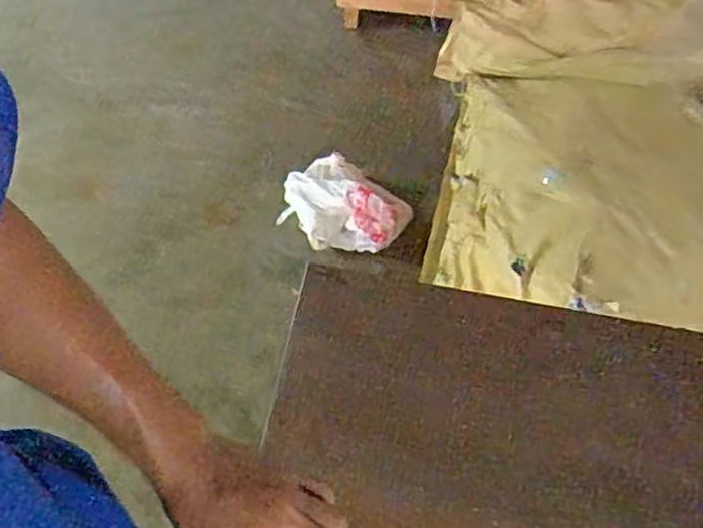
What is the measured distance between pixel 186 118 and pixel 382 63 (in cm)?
54.5

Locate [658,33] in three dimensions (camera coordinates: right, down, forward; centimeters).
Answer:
(54.6, -41.3, 130.4)

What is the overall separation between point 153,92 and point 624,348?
158.2cm

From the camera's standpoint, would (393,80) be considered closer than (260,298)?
No

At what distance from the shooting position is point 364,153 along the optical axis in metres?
1.982

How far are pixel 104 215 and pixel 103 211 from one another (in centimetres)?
1.1

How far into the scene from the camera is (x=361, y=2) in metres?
1.980

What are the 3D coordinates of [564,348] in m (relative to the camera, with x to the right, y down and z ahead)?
(0.191, 0.076, 0.649)

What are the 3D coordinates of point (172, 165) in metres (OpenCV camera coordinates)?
(-0.469, -0.258, 1.785)

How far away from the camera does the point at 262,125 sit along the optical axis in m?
2.032

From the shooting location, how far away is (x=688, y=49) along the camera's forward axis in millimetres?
1297

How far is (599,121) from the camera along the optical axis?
1310 mm

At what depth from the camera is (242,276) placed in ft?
5.066

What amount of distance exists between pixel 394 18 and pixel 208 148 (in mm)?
641

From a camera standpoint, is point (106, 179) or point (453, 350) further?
point (106, 179)

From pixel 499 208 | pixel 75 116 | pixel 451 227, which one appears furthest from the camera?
pixel 75 116

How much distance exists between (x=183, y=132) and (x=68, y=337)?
1503 mm

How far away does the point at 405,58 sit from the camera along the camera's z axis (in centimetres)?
181.7

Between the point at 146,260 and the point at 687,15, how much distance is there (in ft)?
4.024

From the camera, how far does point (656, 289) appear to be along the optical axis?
43.33 inches

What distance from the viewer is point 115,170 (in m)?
1.769

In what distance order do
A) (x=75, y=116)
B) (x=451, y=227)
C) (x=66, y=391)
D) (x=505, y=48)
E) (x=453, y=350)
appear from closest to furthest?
(x=66, y=391)
(x=453, y=350)
(x=451, y=227)
(x=505, y=48)
(x=75, y=116)
